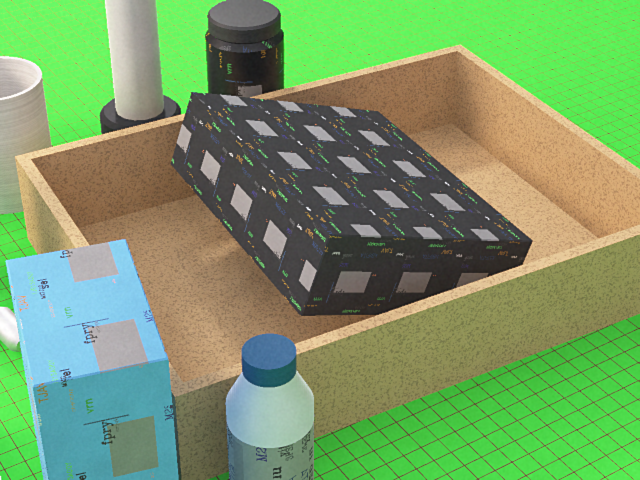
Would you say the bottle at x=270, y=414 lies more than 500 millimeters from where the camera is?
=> Yes.
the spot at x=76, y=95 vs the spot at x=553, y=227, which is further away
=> The spot at x=76, y=95.
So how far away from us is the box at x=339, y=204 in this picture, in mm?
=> About 802 millimeters.
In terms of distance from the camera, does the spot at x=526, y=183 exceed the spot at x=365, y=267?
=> Yes.
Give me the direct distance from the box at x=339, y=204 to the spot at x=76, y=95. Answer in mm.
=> About 435 millimeters.
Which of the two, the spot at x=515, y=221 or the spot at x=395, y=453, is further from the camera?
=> The spot at x=515, y=221.
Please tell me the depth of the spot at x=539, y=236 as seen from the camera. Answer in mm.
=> About 958 millimeters.
